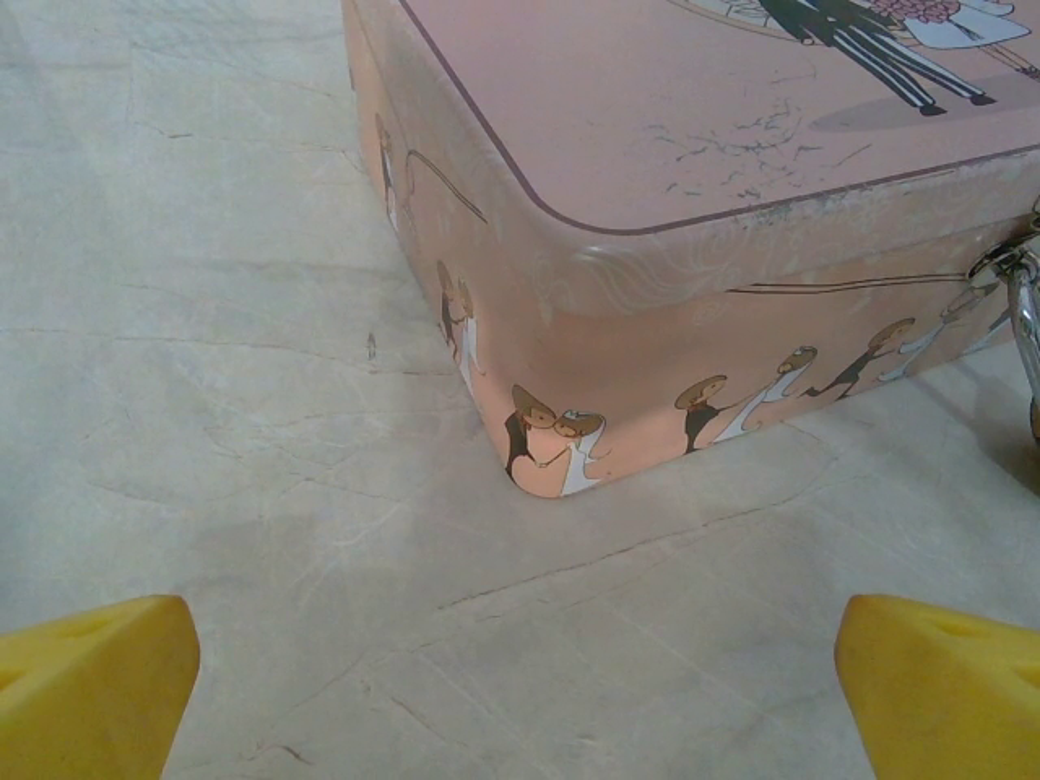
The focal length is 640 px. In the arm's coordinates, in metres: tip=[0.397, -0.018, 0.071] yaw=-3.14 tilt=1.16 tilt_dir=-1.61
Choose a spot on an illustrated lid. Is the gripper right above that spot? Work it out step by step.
Illustrated lid: pixel (652, 114)
Where the gripper would land: (492, 720)
Gap right in the picture ~ 0.024 m
Gap up in the picture ~ 0.086 m
Picture right, in the arm's axes = (cos(yaw), sin(yaw)) = (cos(-3.14), sin(-3.14)) = (-1.000, -0.002)
Picture up, in the arm's axes = (-sin(yaw), cos(yaw)) = (0.002, -1.000)
Move = gap right * picture right + gap up * picture up = 0.024 * (-1.000, -0.002) + 0.086 * (0.002, -1.000) = (-0.024, -0.086) m
Target = tip + move = (0.397, -0.018) + (-0.024, -0.086) = (0.373, -0.104) m
Distance to move = sqrt((-0.024)**2 + (-0.086)**2) = 0.089 m
Lined up (within 0.02 m)? 0.089 >= 0.02, so no
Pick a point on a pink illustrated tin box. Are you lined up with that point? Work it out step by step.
Pink illustrated tin box: pixel (691, 223)
Where the gripper would land: (492, 720)
Gap right in the picture ~ 0.026 m
Gap up in the picture ~ 0.053 m
Picture right, in the arm's axes = (cos(yaw), sin(yaw)) = (cos(-3.14), sin(-3.14)) = (-1.000, -0.002)
Picture up, in the arm's axes = (-sin(yaw), cos(yaw)) = (0.002, -1.000)
Move = gap right * picture right + gap up * picture up = 0.026 * (-1.000, -0.002) + 0.053 * (0.002, -1.000) = (-0.026, -0.053) m
Target = tip + move = (0.397, -0.018) + (-0.026, -0.053) = (0.371, -0.071) m
Distance to move = sqrt((-0.026)**2 + (-0.053)**2) = 0.059 m
Lined up (within 0.02 m)? 0.059 >= 0.02, so no
